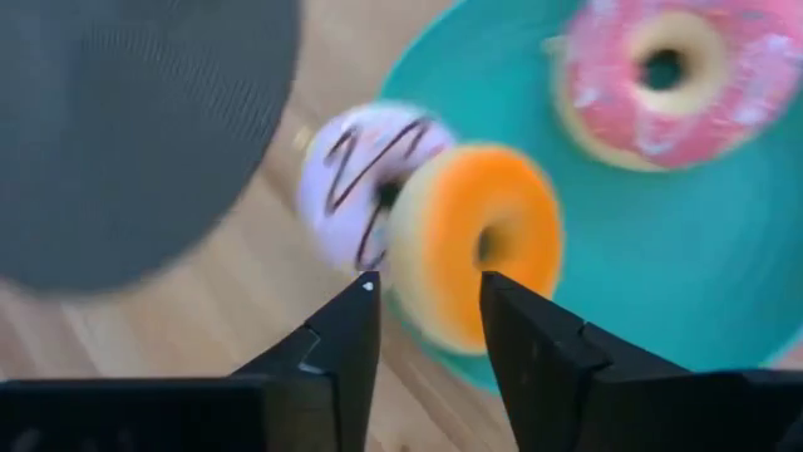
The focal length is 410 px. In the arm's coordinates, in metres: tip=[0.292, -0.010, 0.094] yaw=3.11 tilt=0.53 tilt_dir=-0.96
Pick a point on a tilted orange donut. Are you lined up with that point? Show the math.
Tilted orange donut: pixel (477, 245)
Going straight down, the gripper lands at: (458, 284)
Gap right in the picture ~ 0.005 m
Gap up in the picture ~ 0.012 m
Picture right, in the arm's axes = (cos(yaw), sin(yaw)) = (cos(3.11), sin(3.11)) = (-1.000, 0.032)
Picture up, in the arm's axes = (-sin(yaw), cos(yaw)) = (-0.032, -1.000)
Move = gap right * picture right + gap up * picture up = 0.005 * (-1.000, 0.032) + 0.012 * (-0.032, -1.000) = (-0.005, -0.012) m
Goal = tip + move = (0.292, -0.010) + (-0.005, -0.012) = (0.287, -0.022) m
Distance to move = sqrt((-0.005)**2 + (-0.012)**2) = 0.013 m
Lined up (within 0.02 m)? 0.013 < 0.02, so yes
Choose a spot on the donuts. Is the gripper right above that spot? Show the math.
Donuts: pixel (432, 220)
Going straight down, the gripper lands at: (458, 284)
Gap right in the picture ~ -0.008 m
Gap up in the picture ~ 0.020 m
Picture right, in the arm's axes = (cos(yaw), sin(yaw)) = (cos(3.11), sin(3.11)) = (-1.000, 0.032)
Picture up, in the arm's axes = (-sin(yaw), cos(yaw)) = (-0.032, -1.000)
Move = gap right * picture right + gap up * picture up = -0.008 * (-1.000, 0.032) + 0.020 * (-0.032, -1.000) = (0.007, -0.020) m
Goal = tip + move = (0.292, -0.010) + (0.007, -0.020) = (0.299, -0.030) m
Distance to move = sqrt(0.007**2 + (-0.020)**2) = 0.021 m
Lined up (within 0.02 m)? 0.021 >= 0.02, so no
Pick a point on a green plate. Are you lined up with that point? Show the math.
Green plate: pixel (703, 239)
Going straight down, the gripper lands at: (458, 284)
Gap right in the picture ~ 0.092 m
Gap up in the picture ~ 0.016 m
Picture right, in the arm's axes = (cos(yaw), sin(yaw)) = (cos(3.11), sin(3.11)) = (-1.000, 0.032)
Picture up, in the arm's axes = (-sin(yaw), cos(yaw)) = (-0.032, -1.000)
Move = gap right * picture right + gap up * picture up = 0.092 * (-1.000, 0.032) + 0.016 * (-0.032, -1.000) = (-0.093, -0.013) m
Goal = tip + move = (0.292, -0.010) + (-0.093, -0.013) = (0.199, -0.023) m
Distance to move = sqrt((-0.093)**2 + (-0.013)**2) = 0.094 m
Lined up (within 0.02 m)? 0.094 >= 0.02, so no
